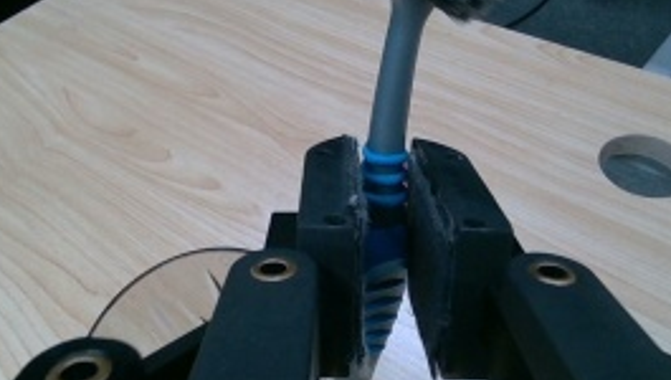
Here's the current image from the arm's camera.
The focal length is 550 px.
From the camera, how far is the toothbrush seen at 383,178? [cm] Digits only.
9.7

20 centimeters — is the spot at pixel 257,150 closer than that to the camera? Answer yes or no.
No

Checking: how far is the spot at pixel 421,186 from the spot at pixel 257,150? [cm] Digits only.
28.5

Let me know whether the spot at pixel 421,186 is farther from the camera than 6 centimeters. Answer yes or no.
Yes

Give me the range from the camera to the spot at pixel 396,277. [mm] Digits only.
102

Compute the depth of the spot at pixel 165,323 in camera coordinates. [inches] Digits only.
7.9

